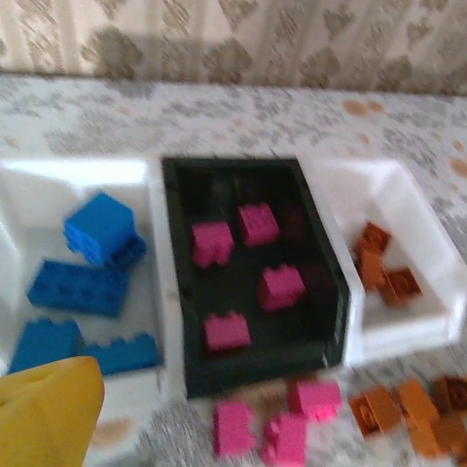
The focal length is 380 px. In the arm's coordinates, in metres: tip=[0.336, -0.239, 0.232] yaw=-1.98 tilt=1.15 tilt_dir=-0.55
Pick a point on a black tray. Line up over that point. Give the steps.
Black tray: pixel (299, 195)
Where the gripper would land: below the picture
Gap right in the picture ≈ 0.052 m
Gap up in the picture ≈ 0.199 m
Picture right, in the arm's axes = (cos(yaw), sin(yaw)) = (cos(-1.98), sin(-1.98)) = (-0.398, -0.917)
Picture up, in the arm's axes = (-sin(yaw), cos(yaw)) = (0.917, -0.398)
Move = gap right × picture right + gap up × picture up = 0.052 × (-0.398, -0.917) + 0.199 × (0.917, -0.398) = (0.162, -0.127) m
Target = tip + move = (0.336, -0.239) + (0.162, -0.127) = (0.498, -0.366) m
Length of the move = √(0.162² + (-0.127)²) = 0.206 m
Lined up before the move (within 0.02 m)? 0.206 ≥ 0.02, so no
